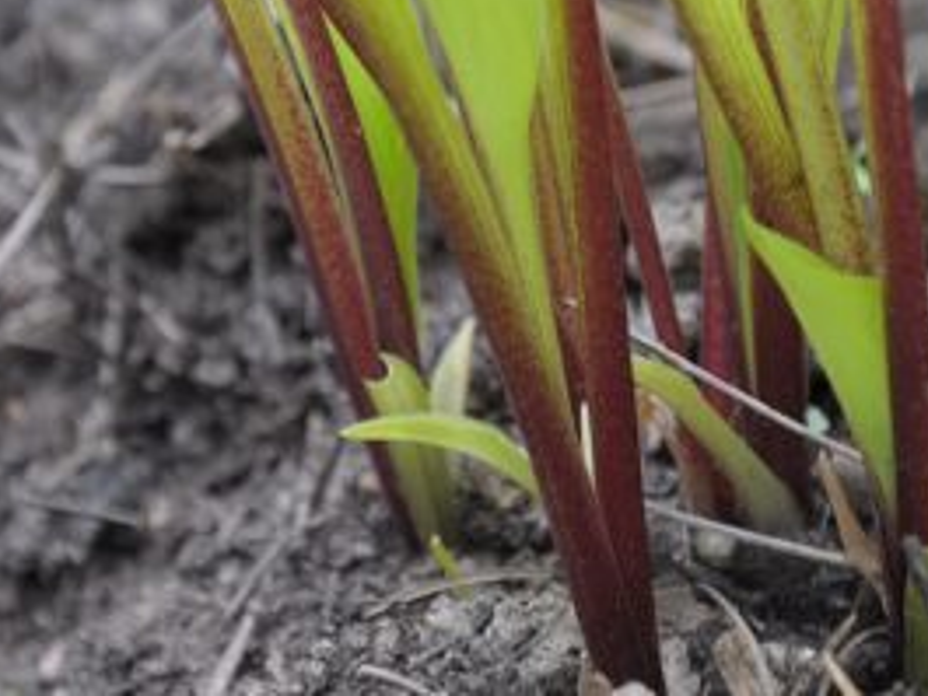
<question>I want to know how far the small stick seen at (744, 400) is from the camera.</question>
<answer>34.9 centimetres</answer>
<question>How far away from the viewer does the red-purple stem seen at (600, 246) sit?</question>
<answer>32.9 centimetres</answer>
